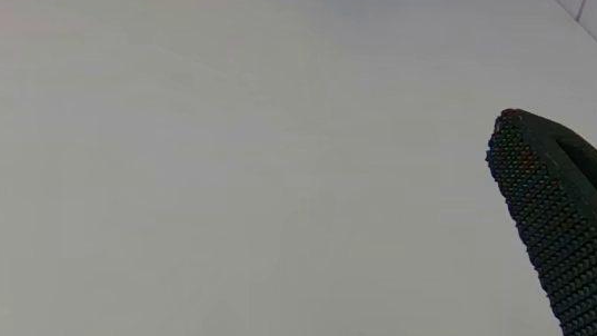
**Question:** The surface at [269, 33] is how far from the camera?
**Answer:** About 17.7in.

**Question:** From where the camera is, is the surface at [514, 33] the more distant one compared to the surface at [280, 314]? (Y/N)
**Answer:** Y.

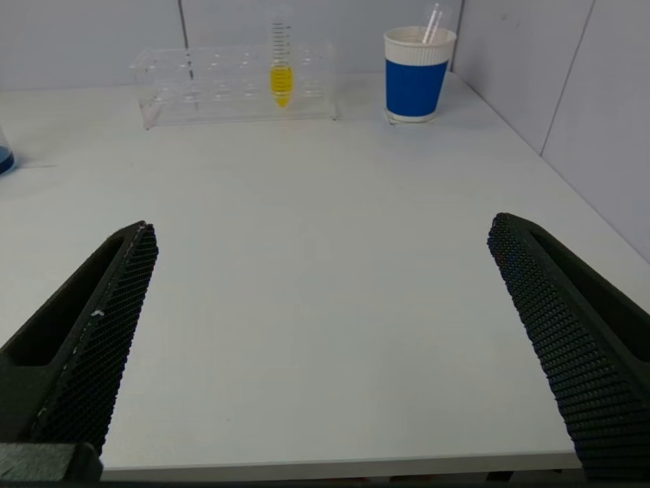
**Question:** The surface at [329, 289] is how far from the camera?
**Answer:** About 12.2in.

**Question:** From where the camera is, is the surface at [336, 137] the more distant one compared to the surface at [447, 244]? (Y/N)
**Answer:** Y.

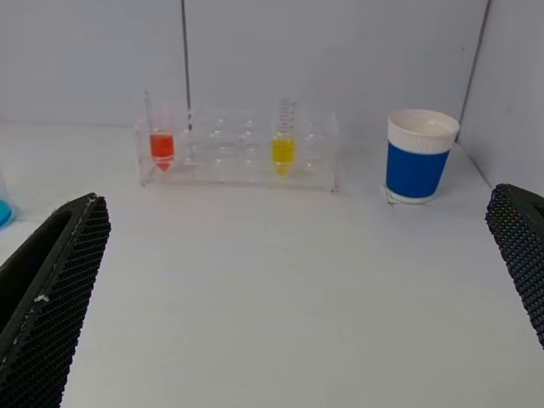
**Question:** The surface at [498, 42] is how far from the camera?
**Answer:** About 24.8in.

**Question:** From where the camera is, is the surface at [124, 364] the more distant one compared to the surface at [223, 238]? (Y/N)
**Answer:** N.

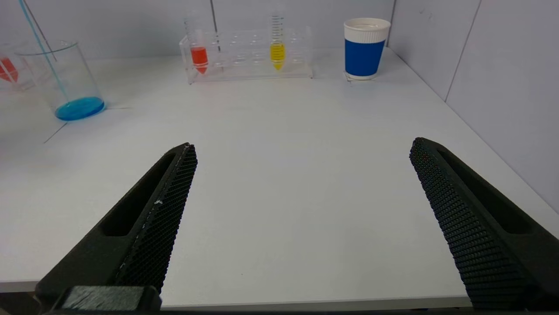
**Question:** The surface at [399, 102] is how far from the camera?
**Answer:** About 17.7in.

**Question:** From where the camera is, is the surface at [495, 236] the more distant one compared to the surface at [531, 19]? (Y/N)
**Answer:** N.

